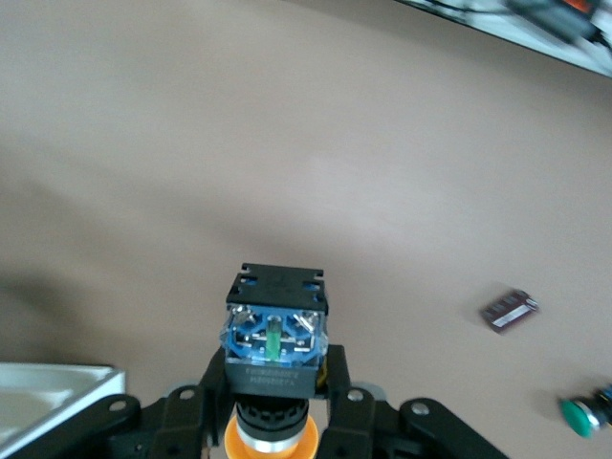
Prompt: Which is at less depth: pixel <396, 429> or pixel <575, 273>?
[1] pixel <396, 429>
[2] pixel <575, 273>
Response: [1]

Prompt: Range to pixel <98, 110>?
[1] 21.5 centimetres
[2] 46.7 centimetres
Response: [2]

Prompt: Tell me whether pixel <482, 191> is closer to the camera than pixel <482, 440>.
[1] No
[2] Yes
Response: [1]

Prompt: Under 60 centimetres from the camera, pixel <278, 215>?
[1] No
[2] Yes
Response: [2]

Prompt: In this picture, how far from the camera is pixel <535, 141>?
[1] 14.3 centimetres
[2] 24.5 centimetres
[3] 42.1 centimetres
Response: [3]

